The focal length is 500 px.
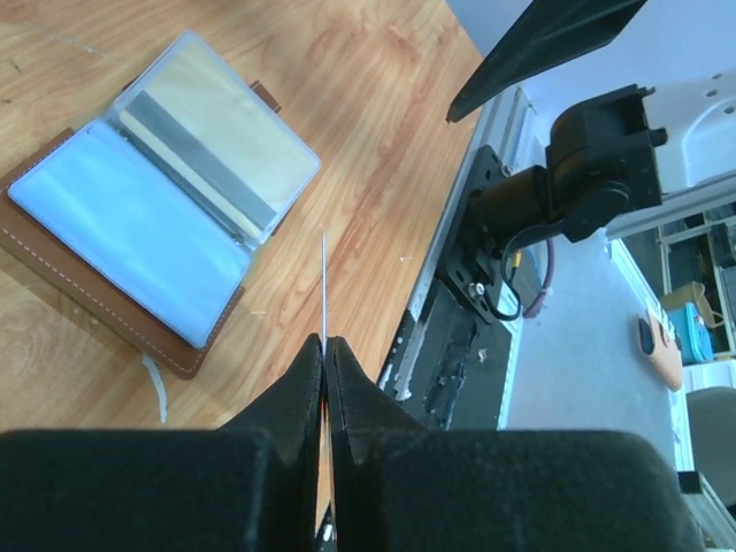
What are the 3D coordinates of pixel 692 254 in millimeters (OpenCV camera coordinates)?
(2849, -186, 4563)

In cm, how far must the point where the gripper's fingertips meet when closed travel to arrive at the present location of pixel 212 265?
9.9

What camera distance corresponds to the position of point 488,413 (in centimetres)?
37.7

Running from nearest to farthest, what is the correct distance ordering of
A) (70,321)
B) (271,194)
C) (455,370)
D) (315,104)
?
1. (70,321)
2. (271,194)
3. (315,104)
4. (455,370)

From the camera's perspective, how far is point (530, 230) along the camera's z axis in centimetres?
41.6

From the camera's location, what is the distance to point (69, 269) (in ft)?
0.585

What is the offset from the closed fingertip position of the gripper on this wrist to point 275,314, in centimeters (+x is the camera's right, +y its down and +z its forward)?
(-3.8, 0.0, 11.3)

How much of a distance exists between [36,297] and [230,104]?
4.95 inches

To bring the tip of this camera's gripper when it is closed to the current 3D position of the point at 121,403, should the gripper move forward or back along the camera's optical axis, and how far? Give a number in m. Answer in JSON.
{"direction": "forward", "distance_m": 0.042}

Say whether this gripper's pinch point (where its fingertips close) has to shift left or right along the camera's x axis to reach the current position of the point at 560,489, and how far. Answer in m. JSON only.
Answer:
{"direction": "right", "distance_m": 0.024}

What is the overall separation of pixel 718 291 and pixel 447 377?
4.689m

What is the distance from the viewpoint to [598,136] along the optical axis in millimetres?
361

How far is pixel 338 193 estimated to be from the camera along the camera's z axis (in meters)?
0.330

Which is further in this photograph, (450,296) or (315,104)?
(450,296)

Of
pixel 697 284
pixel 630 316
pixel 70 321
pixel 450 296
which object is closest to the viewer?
pixel 70 321

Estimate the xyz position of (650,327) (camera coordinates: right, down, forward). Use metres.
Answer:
(0.387, 0.071, 0.710)

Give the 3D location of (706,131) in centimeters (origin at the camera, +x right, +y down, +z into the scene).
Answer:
(21.5, -9.2, 33.1)

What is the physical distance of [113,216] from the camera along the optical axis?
0.637 feet

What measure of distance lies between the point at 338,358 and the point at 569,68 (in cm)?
66.0

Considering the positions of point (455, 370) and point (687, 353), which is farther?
point (687, 353)

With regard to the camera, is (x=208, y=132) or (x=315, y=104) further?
(x=315, y=104)

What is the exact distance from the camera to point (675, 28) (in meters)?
0.591

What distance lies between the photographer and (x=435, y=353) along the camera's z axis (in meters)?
0.357

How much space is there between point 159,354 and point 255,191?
9.7cm

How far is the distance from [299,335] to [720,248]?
17.107ft

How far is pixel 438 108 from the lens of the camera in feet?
1.566

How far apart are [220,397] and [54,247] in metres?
0.095
